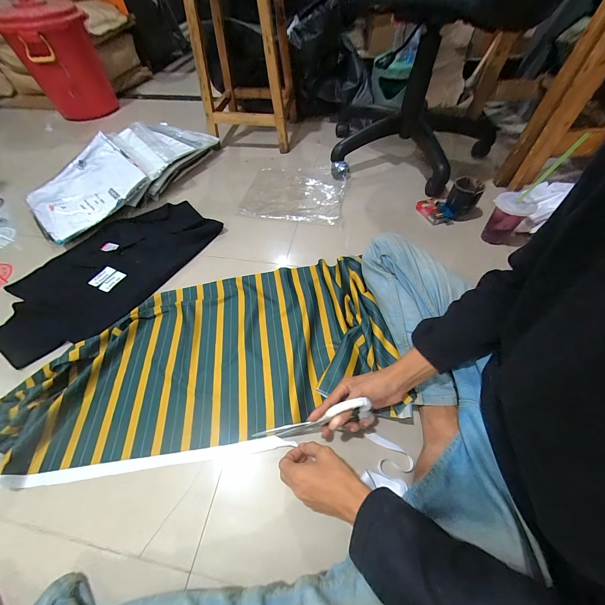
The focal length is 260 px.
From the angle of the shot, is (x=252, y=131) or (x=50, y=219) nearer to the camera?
(x=50, y=219)

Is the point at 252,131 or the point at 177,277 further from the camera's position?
the point at 252,131

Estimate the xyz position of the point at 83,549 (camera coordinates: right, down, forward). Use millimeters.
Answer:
(-320, 361, 382)

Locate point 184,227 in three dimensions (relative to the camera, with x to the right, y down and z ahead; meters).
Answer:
(-0.346, -0.219, 0.770)

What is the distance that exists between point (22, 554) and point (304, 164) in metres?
1.147

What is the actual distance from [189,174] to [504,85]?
1.504 metres

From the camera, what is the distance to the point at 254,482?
42.8 cm

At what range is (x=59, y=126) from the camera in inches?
50.27

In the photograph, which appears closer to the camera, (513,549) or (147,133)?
(513,549)

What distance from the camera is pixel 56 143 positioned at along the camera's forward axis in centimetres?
127.4

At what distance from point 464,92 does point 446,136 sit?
1.547 feet

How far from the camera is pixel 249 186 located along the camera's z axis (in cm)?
97.2

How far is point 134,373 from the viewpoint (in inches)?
22.36

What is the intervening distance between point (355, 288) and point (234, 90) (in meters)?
1.091

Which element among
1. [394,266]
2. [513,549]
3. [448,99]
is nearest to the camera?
[513,549]

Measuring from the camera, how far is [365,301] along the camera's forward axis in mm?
574

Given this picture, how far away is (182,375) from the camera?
20.64 inches

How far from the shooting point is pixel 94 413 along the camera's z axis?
506 millimetres

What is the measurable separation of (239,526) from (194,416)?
0.188m

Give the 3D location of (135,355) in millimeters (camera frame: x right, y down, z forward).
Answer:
(-368, 116, 575)

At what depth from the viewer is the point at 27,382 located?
51.2cm

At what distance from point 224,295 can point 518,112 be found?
5.348 ft

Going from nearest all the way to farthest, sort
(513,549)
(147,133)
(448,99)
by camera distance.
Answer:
(513,549) → (147,133) → (448,99)
